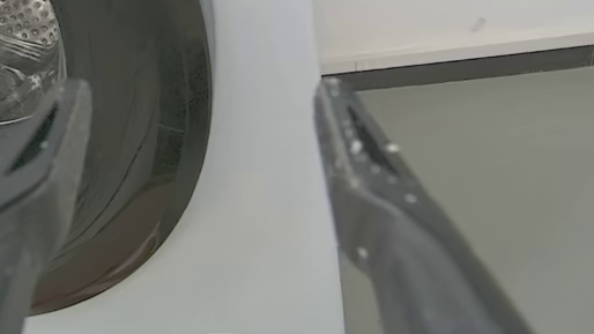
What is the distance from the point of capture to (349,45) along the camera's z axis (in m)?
1.04

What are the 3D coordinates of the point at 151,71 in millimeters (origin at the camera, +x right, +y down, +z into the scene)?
(-85, -56, 325)

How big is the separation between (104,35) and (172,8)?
0.05 m

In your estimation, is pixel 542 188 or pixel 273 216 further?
pixel 542 188

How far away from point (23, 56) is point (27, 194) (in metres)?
0.39

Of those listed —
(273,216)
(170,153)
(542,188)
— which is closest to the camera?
(170,153)

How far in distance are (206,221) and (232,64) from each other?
0.494 feet

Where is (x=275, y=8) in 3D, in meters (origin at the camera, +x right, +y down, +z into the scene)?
(-0.013, -0.099, 0.353)

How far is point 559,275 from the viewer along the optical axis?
0.76 metres

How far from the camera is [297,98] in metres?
0.40

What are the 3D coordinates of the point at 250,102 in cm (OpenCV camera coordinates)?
(-3.3, -4.5, 39.8)

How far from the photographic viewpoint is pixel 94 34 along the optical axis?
1.049 feet

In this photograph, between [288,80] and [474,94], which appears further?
[474,94]

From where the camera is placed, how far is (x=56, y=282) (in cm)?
44.2

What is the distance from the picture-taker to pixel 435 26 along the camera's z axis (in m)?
1.01

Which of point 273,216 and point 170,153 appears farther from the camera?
point 273,216

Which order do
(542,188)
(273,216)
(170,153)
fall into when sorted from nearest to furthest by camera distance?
(170,153) → (273,216) → (542,188)

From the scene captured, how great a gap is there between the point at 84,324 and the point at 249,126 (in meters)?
0.29

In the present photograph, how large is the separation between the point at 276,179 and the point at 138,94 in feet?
0.47

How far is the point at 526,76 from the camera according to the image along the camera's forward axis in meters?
1.08

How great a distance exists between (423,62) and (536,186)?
11.53 inches

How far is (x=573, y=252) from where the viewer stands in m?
0.79

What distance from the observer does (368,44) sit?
3.412 ft
